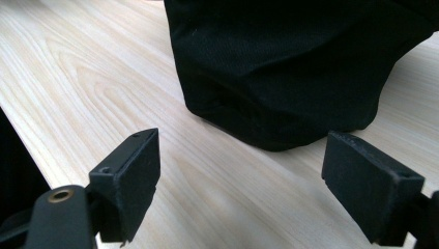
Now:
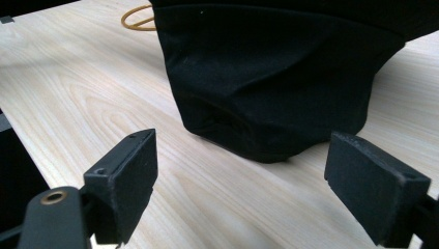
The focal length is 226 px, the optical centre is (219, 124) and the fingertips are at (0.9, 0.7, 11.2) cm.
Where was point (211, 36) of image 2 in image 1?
[227, 6]
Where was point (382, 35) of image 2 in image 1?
[415, 22]
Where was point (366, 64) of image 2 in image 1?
[390, 55]
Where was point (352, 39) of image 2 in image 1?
[384, 25]
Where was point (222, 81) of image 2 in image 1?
[235, 59]
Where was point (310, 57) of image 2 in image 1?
[336, 41]
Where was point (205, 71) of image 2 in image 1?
[217, 46]
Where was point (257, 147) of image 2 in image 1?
[266, 135]
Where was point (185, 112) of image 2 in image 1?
[189, 91]
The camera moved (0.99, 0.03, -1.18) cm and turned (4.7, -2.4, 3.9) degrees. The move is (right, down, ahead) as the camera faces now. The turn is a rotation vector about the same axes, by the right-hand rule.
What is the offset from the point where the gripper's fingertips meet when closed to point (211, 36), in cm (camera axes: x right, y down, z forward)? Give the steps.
In image 1: (227, 6)
Lens distortion: small
Without the rotation = (227, 6) rotated by (-4.7, 2.4, -3.9) degrees = (229, 28)
Parallax in x = 229 - 211 = 18 px
Pixels from centre = 229 - 219 = 10 px
Depth = (focal length · move right - pixels from centre · move ahead) / parallax = (226 · 0.99 - 10 · (-1.18)) / 18 = (223.74 - (-11.8)) / 18 = 235.54 / 18 = 13.1 cm
Right of the camera = (x - centre x) · depth / focal length = (211 - 219) · 13.1 / 226 = -0.5 cm
Down from the camera = (y - centre y) · depth / focal length = (36 - 124) · 13.1 / 226 = -5.1 cm
From the fingertips = (right, down, depth) - fingertips = (-0.5, -5.1, 13.1) - (0.9, 0.7, 11.2) = (-1.4, -5.8, 1.9) cm
Between the fingers? no
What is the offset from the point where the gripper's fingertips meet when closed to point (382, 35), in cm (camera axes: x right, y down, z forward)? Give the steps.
In image 1: (415, 22)
Lens distortion: small
Without the rotation = (415, 22) rotated by (-4.7, 2.4, -3.9) degrees = (418, 27)
Parallax in x = 418 - 382 = 36 px
Pixels from centre = 418 - 219 = 199 px
Depth = (focal length · move right - pixels from centre · move ahead) / parallax = (226 · 0.99 - 199 · (-1.18)) / 36 = (223.74 - (-234.82)) / 36 = 458.56 / 36 = 12.7 cm
Right of the camera ≈ 9.3 cm
Down from the camera ≈ -5.1 cm
From the fingertips = (right, down, depth) - fingertips = (9.3, -5.1, 12.7) - (0.9, 0.7, 11.2) = (8.4, -5.8, 1.5) cm
Between the fingers? no
